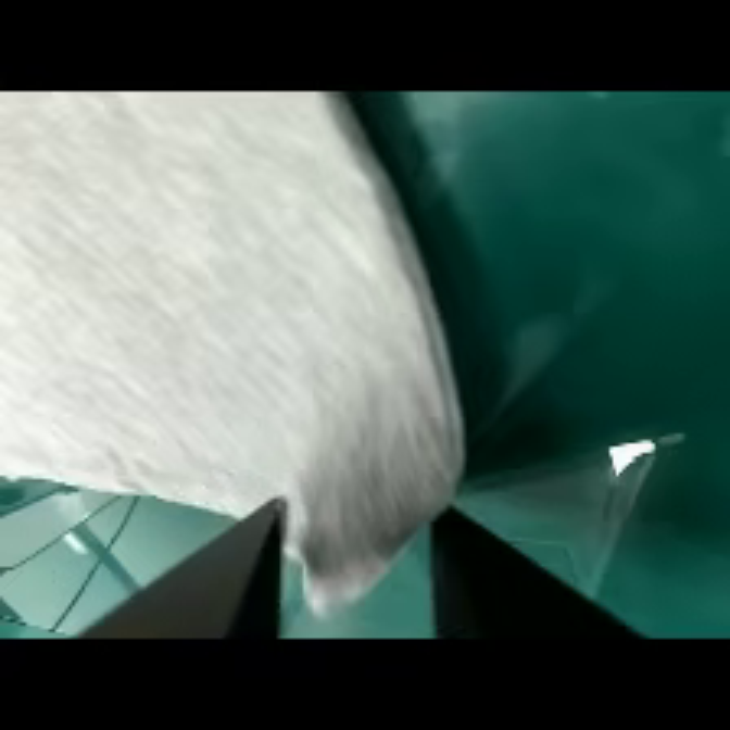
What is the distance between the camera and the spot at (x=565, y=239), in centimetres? about 11.8 centimetres
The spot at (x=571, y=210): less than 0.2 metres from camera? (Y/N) Y
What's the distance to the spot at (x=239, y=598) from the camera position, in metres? about 0.123 metres
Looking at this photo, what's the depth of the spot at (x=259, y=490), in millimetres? about 186 millimetres
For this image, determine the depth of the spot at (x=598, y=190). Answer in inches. about 4.4 inches
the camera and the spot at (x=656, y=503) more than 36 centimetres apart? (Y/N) N
